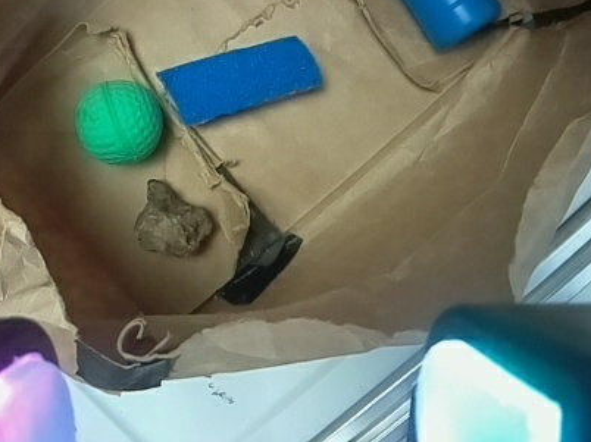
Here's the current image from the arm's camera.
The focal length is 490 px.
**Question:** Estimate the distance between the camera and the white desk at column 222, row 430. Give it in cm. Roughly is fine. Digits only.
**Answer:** 27

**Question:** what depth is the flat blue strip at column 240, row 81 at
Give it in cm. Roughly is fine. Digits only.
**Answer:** 22

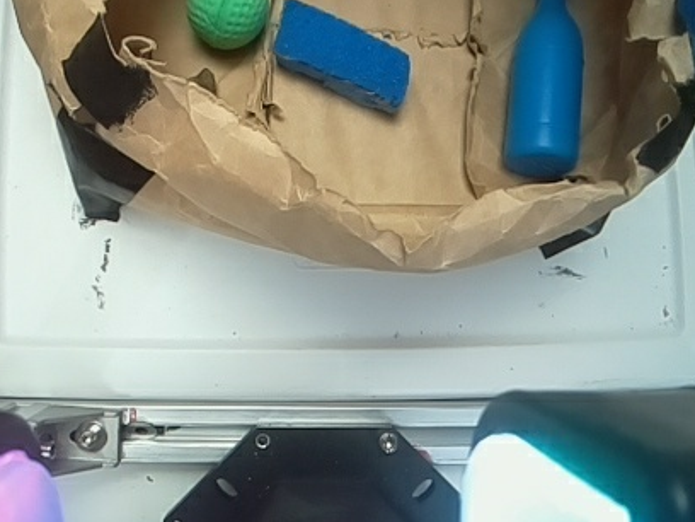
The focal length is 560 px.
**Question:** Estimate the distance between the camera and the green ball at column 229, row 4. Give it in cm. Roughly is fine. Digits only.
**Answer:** 25

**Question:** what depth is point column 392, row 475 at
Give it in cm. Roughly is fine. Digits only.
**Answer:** 26

